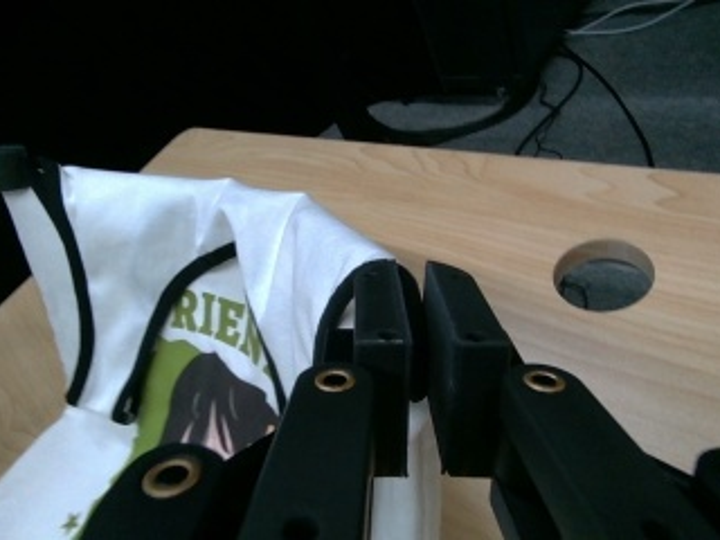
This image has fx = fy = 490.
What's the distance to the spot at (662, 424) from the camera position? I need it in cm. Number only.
20.7

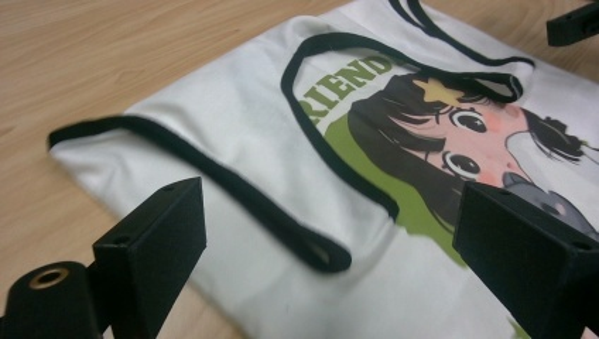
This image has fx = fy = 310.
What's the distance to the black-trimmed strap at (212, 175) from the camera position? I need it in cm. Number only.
16.3

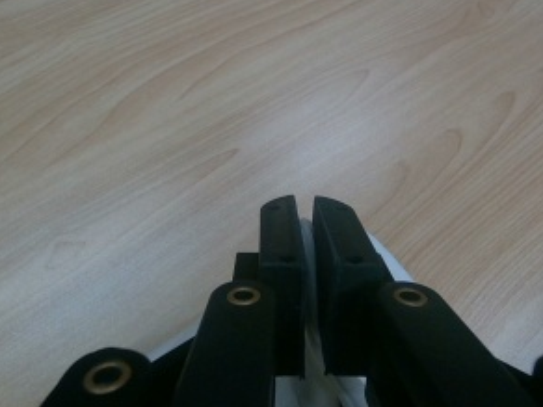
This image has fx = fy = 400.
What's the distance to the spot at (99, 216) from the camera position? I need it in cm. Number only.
20.4

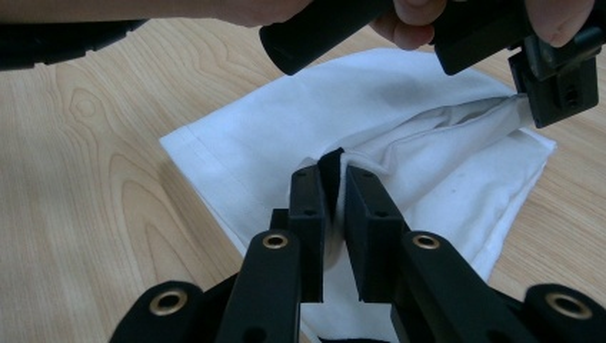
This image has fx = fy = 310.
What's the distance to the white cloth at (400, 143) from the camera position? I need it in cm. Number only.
16.4

